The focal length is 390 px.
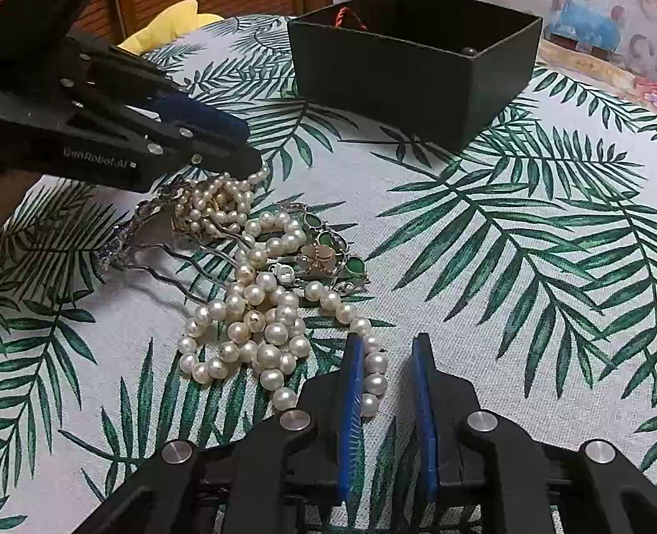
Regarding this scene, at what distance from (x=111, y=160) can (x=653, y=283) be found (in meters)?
0.227

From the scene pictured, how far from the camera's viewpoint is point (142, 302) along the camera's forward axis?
0.158 metres

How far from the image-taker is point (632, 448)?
0.297 ft

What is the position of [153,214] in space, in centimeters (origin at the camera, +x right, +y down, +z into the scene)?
(-9.3, -2.6, 18.7)

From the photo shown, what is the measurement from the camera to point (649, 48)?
1153 mm

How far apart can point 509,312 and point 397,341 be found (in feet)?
0.147

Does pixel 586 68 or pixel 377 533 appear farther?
pixel 586 68

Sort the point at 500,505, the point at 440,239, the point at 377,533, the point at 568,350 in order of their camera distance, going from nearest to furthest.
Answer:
the point at 500,505 → the point at 377,533 → the point at 568,350 → the point at 440,239

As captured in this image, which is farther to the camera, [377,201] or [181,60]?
[181,60]

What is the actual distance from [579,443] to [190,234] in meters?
0.184

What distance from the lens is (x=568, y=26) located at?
1337 millimetres

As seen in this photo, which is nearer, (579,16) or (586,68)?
(586,68)

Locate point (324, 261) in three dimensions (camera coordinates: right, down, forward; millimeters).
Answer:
(-2, -2, 152)

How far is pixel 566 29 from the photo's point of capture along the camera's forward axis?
1.349 m

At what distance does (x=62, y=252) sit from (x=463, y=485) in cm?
22.6

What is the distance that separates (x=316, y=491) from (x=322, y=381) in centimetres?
3.6

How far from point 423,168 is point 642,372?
14.3cm

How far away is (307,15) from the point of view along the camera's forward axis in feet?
0.707

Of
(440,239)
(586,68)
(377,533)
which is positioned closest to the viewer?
(377,533)

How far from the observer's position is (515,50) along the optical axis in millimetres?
183

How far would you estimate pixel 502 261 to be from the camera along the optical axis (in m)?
0.148

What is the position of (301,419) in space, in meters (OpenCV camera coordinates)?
(-0.007, 0.034, 0.081)

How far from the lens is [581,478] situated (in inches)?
2.26
